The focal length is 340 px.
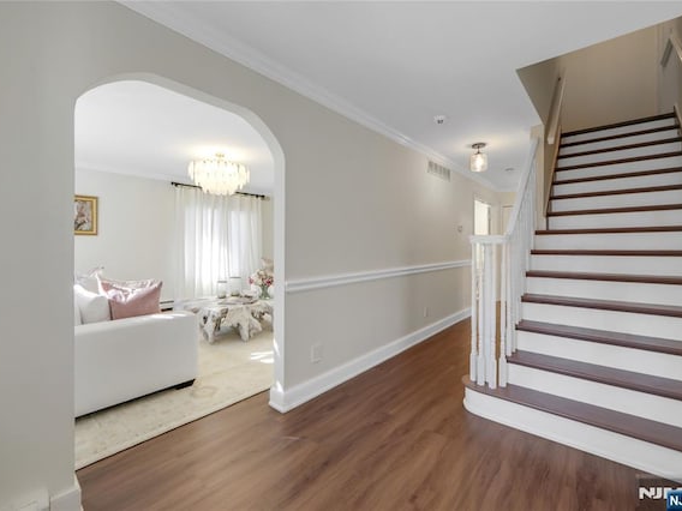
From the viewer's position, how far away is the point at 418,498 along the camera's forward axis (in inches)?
62.3

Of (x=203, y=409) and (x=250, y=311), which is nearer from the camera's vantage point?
(x=203, y=409)

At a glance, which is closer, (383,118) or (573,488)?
(573,488)

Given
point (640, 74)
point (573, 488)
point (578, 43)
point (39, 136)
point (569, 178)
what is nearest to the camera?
point (39, 136)

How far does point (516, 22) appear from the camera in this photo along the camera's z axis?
6.20 ft

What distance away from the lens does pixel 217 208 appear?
640 cm

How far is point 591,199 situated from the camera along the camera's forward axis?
3.38 meters

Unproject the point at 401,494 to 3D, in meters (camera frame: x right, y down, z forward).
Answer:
(0.28, 1.13, 1.60)

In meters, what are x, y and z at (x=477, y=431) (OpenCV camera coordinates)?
(0.85, 1.10, 2.16)

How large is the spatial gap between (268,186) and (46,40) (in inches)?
220

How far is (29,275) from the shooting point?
50.7 inches

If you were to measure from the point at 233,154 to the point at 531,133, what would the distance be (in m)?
3.49

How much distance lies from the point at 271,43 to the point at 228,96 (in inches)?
16.2

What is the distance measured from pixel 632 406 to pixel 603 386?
15 cm

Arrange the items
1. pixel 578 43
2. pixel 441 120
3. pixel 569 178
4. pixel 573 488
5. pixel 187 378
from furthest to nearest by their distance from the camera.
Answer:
pixel 569 178 > pixel 441 120 > pixel 187 378 > pixel 578 43 > pixel 573 488

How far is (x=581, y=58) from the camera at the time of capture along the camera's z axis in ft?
17.1

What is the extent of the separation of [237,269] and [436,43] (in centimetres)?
563

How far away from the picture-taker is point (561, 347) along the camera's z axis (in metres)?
2.41

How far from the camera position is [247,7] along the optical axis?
1710 mm

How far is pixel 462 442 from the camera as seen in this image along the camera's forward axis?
2045 millimetres

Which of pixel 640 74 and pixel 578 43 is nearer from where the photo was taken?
pixel 578 43

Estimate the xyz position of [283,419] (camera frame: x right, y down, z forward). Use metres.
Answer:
(-0.39, 1.11, 2.27)

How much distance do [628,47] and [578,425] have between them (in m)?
5.57
